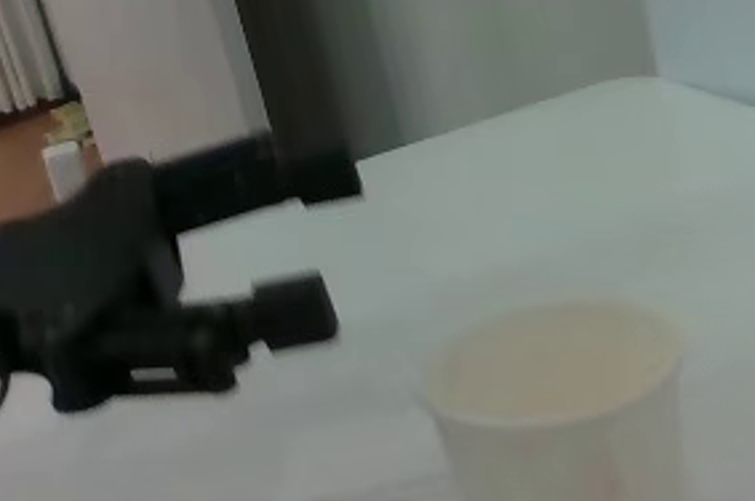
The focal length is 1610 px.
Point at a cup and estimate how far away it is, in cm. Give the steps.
Position in the image: (566, 486)
Endpoints: (459, 492), (683, 481)
Size in pixels = √((683 - 459)² + (492 - 481)²) = 224 px
Physical size ≈ 5.8 cm
Distance from the camera = focal length · physical size / size in pixels = 1610 · 5.8 / 224 = 41.7 cm
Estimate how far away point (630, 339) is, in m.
0.433
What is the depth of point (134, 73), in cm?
214.1
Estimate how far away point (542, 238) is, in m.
0.716
